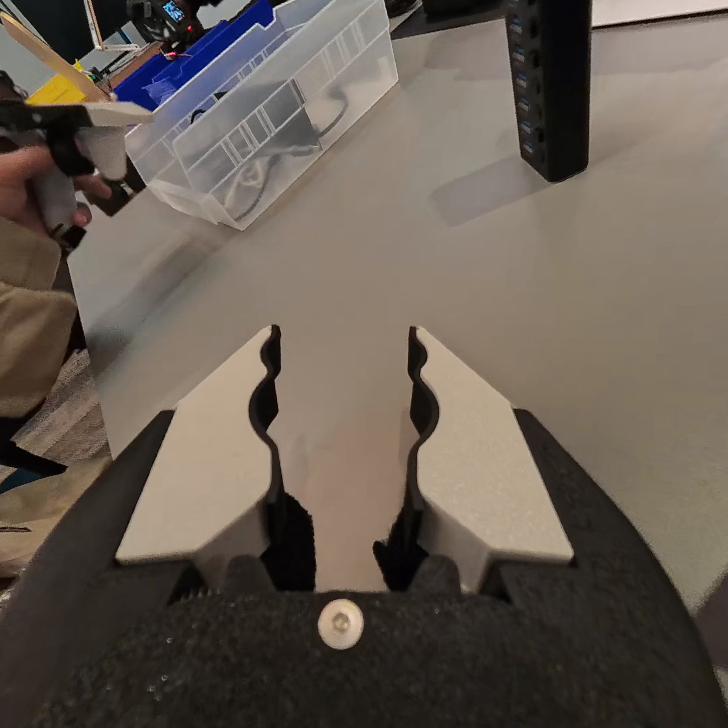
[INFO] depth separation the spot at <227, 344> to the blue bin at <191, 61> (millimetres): 446
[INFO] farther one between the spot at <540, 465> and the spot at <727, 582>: spot at <727, 582>
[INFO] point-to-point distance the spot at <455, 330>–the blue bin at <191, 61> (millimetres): 886
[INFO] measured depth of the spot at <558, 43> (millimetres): 190
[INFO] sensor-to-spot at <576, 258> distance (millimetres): 205
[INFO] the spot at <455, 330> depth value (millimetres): 212
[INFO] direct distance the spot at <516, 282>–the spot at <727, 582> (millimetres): 149
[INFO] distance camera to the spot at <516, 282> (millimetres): 213
